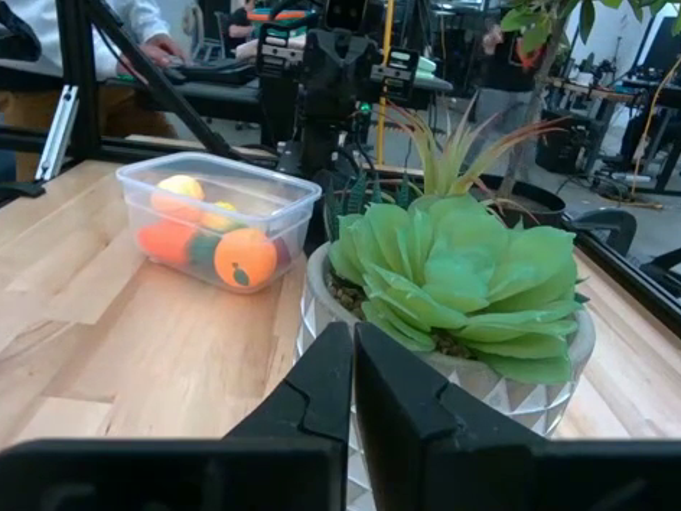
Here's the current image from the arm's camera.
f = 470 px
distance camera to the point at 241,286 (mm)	410
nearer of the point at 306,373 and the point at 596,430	point at 306,373
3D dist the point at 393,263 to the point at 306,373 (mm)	108
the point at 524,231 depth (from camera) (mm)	196
